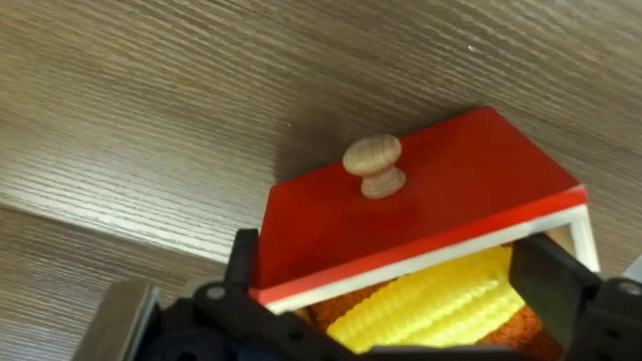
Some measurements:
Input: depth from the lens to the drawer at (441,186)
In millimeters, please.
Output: 174
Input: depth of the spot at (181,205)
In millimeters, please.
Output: 255
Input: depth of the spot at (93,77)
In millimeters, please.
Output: 220
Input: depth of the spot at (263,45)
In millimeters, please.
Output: 214
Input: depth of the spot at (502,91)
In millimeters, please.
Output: 226
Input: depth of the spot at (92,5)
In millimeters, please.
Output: 205
